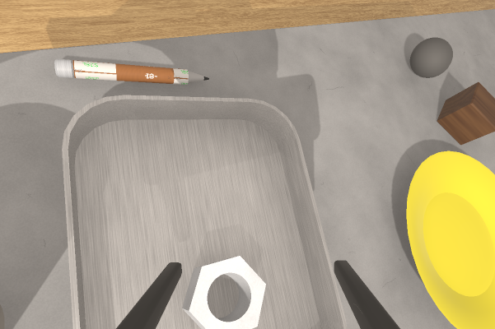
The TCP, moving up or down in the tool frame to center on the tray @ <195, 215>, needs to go 17 millimeters up.
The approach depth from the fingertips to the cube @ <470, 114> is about 159 millimeters.
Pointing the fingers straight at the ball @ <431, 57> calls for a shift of 172 millimeters right and 137 millimeters up.
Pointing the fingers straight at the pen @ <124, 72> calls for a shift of 84 millimeters left and 104 millimeters up.
